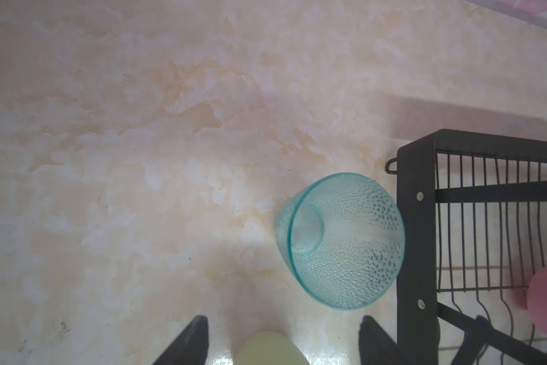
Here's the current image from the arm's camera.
1. Is the target, the dish rack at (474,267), left or right of where the fingers are?
Right
2. Relative to the hand, does the frosted teal tumbler fall on the left or right?
Right
3. How far is the dish rack from me, looking through this camera?
Roughly 29.2 cm
4. Robot, how far forward along the approach axis is the frosted teal tumbler from your fingertips?
Roughly 15.4 cm
